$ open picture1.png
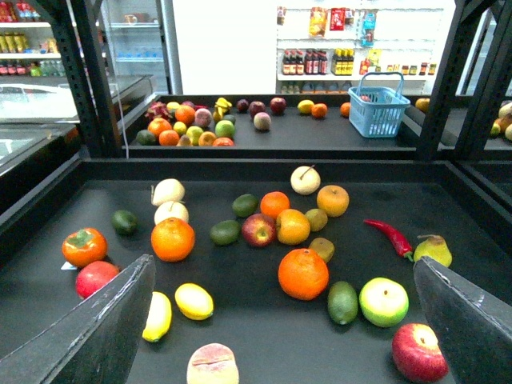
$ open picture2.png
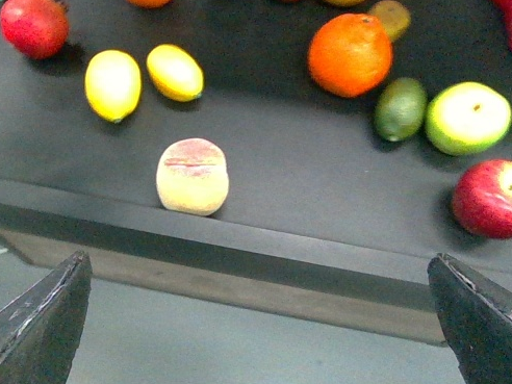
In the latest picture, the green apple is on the right.
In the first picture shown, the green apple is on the right.
